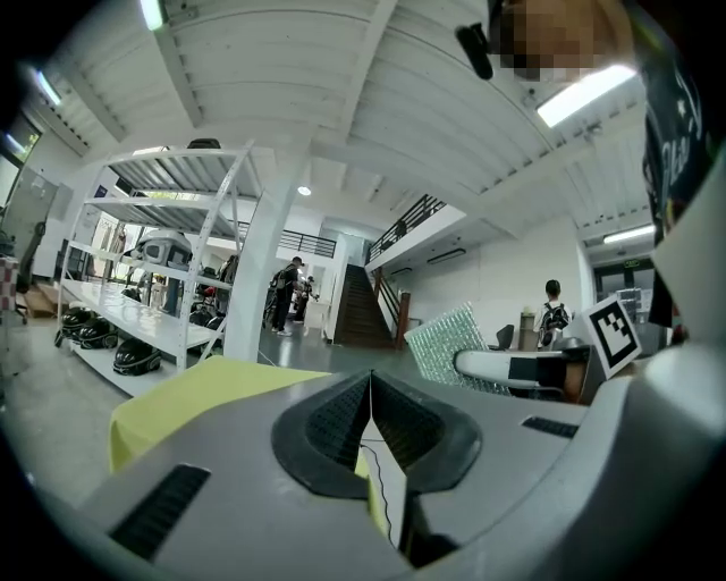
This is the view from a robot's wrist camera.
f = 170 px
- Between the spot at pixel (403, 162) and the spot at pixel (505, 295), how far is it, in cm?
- 267 cm
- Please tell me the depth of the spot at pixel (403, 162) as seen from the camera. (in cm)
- 166 cm
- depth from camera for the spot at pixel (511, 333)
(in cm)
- 215 cm
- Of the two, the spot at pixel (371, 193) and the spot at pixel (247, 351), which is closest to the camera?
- The spot at pixel (247, 351)
